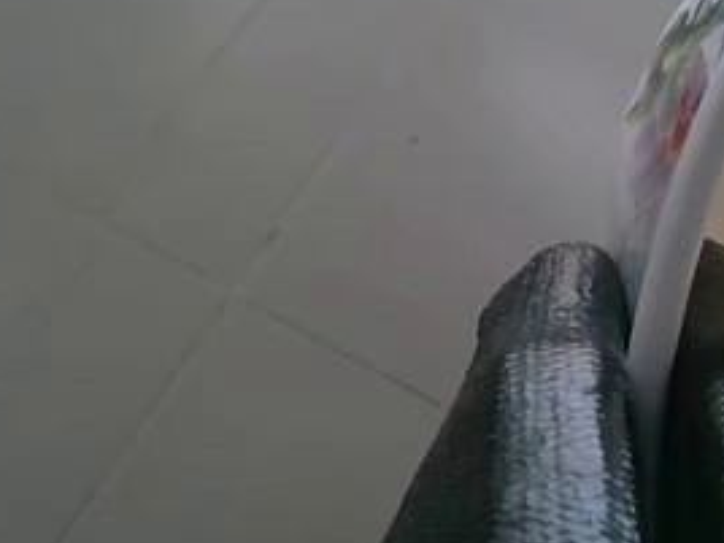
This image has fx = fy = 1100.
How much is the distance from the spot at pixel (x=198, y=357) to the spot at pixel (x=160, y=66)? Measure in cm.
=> 11.2 centimeters
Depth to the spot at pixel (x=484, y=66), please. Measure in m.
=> 0.336 meters
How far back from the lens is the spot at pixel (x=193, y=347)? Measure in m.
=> 0.409 meters
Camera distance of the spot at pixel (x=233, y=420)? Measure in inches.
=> 16.7 inches
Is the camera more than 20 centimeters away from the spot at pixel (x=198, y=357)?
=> yes
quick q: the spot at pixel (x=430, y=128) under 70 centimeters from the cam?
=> yes
